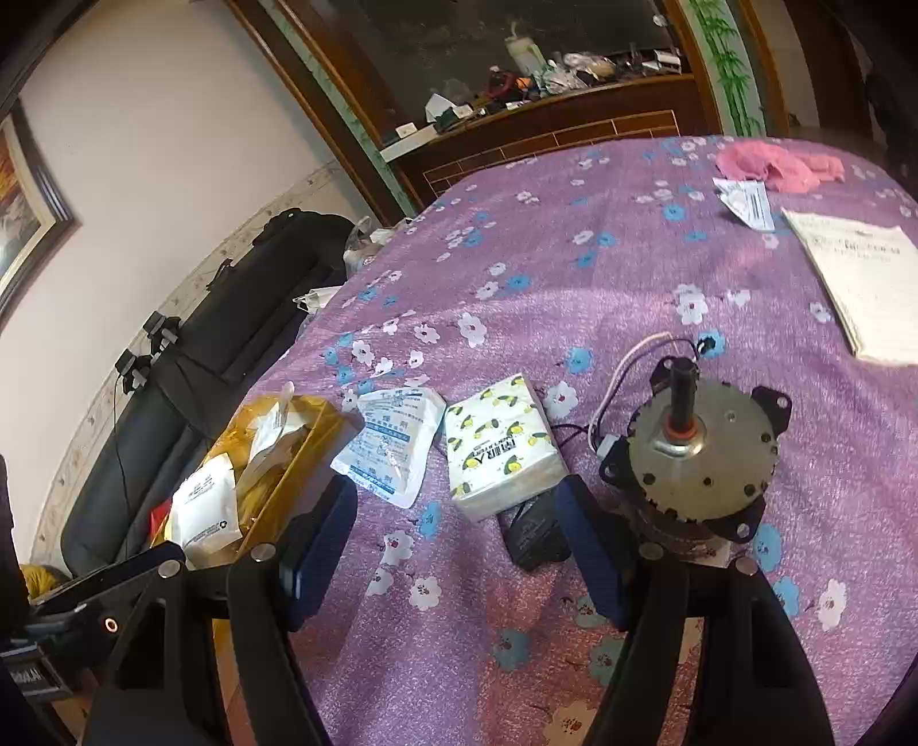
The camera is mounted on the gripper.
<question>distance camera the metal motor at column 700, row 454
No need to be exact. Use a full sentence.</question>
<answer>From the viewpoint of this photo, the metal motor at column 700, row 454 is 4 inches away.</answer>
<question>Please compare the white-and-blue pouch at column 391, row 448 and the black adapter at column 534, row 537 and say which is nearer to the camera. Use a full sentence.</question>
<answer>Looking at the white-and-blue pouch at column 391, row 448 and the black adapter at column 534, row 537, what sits nearer the lens is the black adapter.</answer>
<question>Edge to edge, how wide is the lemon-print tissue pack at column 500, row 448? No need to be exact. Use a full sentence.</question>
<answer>The physical width of the lemon-print tissue pack at column 500, row 448 comes out to 2 inches.</answer>
